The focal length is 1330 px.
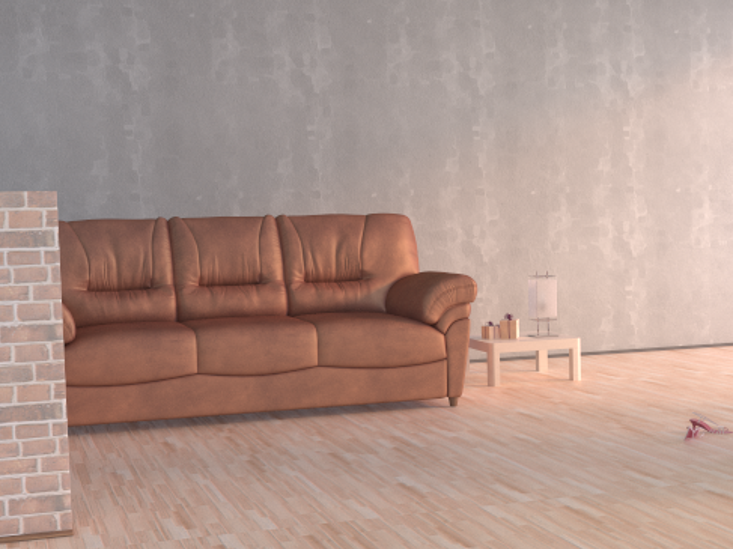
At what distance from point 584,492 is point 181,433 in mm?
2219

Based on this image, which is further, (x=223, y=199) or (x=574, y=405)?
(x=223, y=199)

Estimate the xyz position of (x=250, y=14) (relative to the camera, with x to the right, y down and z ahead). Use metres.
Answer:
(-0.67, -1.52, 7.98)

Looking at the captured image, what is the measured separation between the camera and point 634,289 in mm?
8712

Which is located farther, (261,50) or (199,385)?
(261,50)

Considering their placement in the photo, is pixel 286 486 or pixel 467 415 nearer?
pixel 286 486

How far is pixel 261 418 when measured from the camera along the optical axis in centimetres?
642

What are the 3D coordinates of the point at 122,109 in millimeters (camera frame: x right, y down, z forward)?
(-1369, -936, 7806)

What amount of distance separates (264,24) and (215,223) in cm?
156

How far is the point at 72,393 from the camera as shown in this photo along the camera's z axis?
608 centimetres

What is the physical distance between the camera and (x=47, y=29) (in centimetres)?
768

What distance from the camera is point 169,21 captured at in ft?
25.8

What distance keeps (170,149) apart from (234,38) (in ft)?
2.46

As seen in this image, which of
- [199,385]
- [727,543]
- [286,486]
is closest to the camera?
[727,543]

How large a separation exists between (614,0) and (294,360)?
12.2 feet

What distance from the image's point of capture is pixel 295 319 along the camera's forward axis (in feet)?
21.7

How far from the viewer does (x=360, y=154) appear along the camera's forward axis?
819 cm

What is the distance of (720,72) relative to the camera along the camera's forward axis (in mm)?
8819

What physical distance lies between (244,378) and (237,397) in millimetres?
96

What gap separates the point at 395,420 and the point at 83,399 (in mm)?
1391

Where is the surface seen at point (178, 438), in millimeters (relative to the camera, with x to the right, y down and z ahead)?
(-815, 719, 5953)

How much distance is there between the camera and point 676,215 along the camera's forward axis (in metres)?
8.77

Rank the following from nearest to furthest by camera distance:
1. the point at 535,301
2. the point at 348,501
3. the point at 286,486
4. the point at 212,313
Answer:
the point at 348,501 < the point at 286,486 < the point at 212,313 < the point at 535,301
